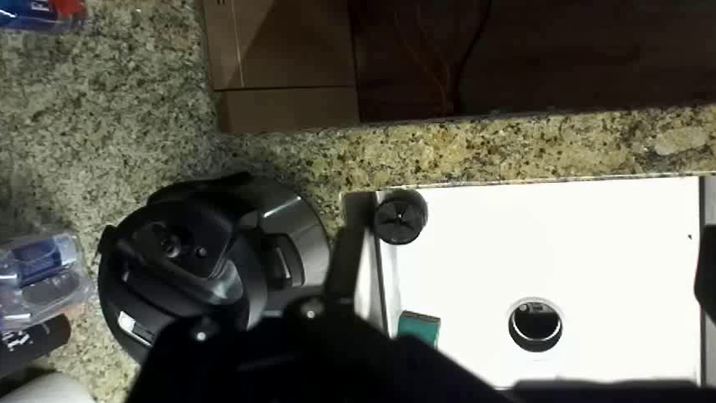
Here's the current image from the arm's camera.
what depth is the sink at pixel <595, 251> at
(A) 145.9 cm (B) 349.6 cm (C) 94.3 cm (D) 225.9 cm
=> C
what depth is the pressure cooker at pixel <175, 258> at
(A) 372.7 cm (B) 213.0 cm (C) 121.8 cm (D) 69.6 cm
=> D
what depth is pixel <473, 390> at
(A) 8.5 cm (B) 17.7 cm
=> A
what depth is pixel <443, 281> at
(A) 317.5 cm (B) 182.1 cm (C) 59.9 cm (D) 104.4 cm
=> D
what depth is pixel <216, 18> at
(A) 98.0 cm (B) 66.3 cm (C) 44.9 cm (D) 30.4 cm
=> A
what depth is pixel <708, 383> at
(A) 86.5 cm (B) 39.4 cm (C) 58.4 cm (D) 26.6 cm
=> A
